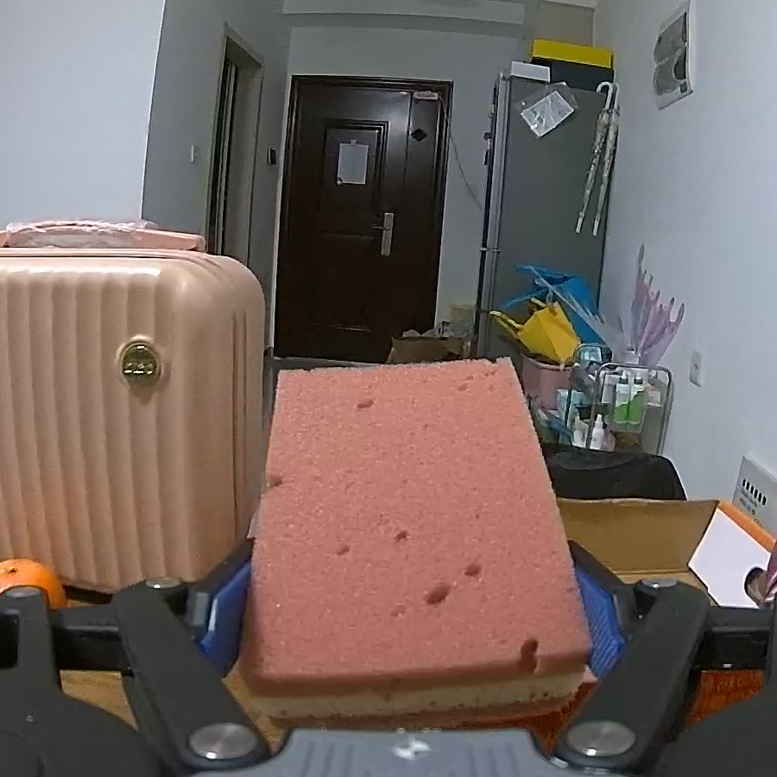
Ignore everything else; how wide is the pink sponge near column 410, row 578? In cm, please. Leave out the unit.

6.7

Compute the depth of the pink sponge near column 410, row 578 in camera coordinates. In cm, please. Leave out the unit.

12.7

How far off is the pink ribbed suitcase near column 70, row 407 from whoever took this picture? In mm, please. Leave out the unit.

363

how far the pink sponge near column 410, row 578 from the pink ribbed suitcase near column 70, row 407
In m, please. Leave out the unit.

0.319

